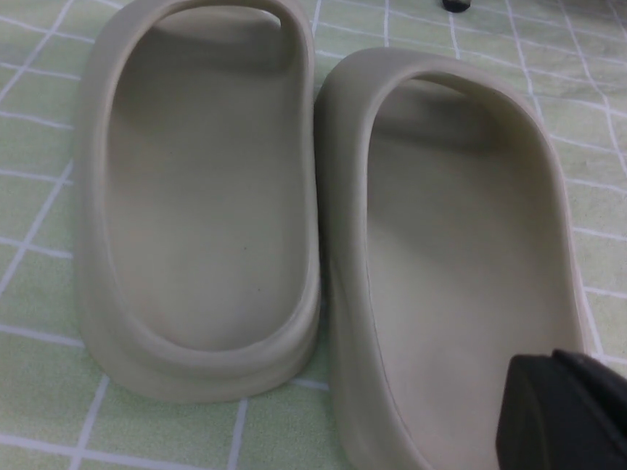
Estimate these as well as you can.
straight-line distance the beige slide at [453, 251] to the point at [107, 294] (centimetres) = 15
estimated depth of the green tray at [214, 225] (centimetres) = Not in this picture.
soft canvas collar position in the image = Not visible.
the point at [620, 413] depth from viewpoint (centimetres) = 10
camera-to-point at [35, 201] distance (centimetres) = 27
